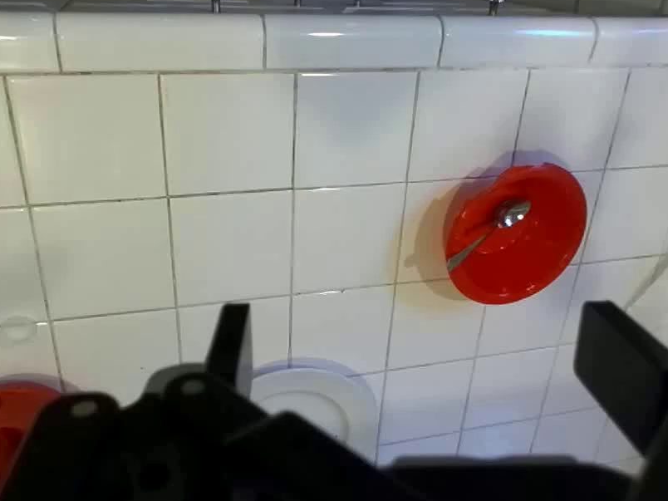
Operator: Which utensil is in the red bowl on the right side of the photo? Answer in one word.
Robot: Spoon
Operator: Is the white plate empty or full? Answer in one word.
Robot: Empty
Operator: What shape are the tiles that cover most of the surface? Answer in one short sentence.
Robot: The tiles are square.
Operator: Which has the larger distance to the camera, pixel x=567, y=439 or pixel x=143, y=224?
Robot: pixel x=567, y=439
